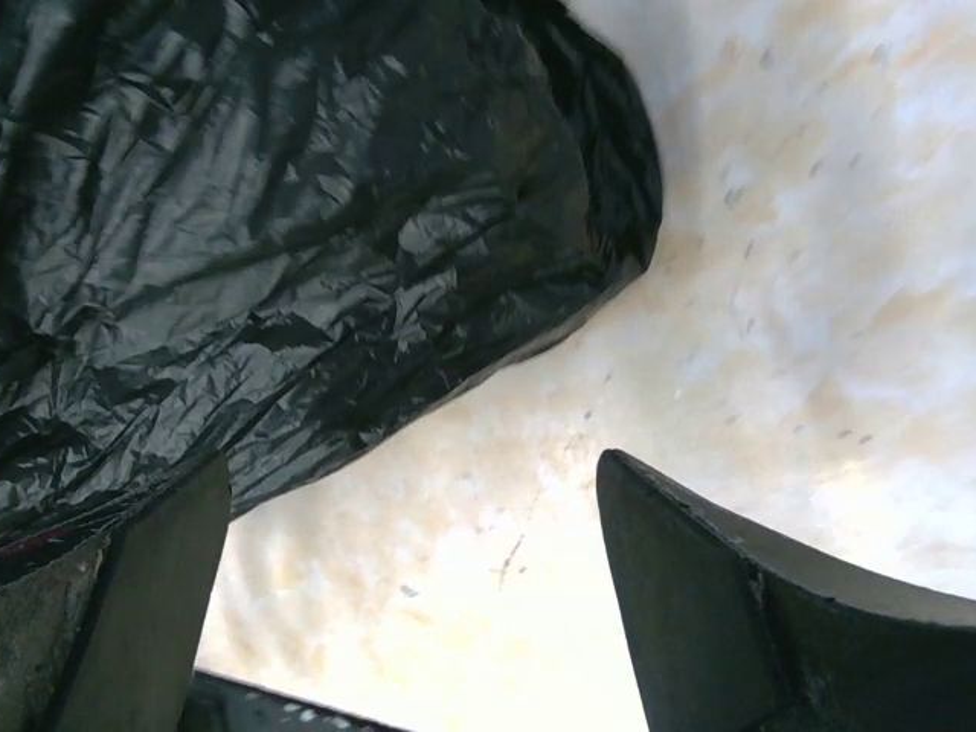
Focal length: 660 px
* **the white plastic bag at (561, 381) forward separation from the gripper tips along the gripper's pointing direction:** Not visible
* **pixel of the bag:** (195, 229)
